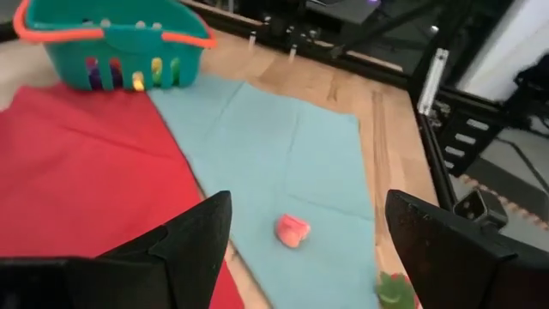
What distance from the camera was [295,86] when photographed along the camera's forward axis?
55.3cm

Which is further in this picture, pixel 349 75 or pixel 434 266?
pixel 349 75

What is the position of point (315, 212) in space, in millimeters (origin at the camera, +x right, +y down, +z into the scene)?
(42, 61, 308)

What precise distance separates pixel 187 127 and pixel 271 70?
27.7cm

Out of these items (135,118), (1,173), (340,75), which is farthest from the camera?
(340,75)

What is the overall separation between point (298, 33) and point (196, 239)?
71.1 cm

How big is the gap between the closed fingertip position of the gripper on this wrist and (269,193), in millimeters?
206

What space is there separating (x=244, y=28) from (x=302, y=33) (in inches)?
5.75

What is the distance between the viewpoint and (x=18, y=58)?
413mm

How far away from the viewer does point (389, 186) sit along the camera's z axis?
0.383 m

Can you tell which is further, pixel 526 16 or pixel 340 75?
pixel 526 16

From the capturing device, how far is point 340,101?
1.791 ft

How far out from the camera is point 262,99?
0.474 m

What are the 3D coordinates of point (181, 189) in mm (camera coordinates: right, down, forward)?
(-98, 33, 285)

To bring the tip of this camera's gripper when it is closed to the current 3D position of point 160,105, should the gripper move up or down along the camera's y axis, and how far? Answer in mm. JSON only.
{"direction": "up", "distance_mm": 93}

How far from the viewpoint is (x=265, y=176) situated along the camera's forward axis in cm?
33.6

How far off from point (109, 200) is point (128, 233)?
0.143 feet

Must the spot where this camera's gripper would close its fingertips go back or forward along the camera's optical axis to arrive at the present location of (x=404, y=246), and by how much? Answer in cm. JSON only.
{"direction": "back", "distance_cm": 2.7}

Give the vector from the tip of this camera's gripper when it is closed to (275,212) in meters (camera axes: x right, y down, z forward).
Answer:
(-0.012, 0.039, 0.184)

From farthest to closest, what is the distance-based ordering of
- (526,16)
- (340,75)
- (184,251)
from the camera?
(526,16) → (340,75) → (184,251)

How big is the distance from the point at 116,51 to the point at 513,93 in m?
0.816

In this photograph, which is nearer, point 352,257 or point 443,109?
point 352,257

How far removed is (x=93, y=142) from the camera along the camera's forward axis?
0.998 ft

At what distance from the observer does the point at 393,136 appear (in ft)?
1.609

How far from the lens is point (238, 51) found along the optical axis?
62.3 cm

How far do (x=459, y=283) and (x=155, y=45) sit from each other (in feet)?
1.333

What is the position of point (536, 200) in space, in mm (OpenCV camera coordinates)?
(1778, 295, 1884)
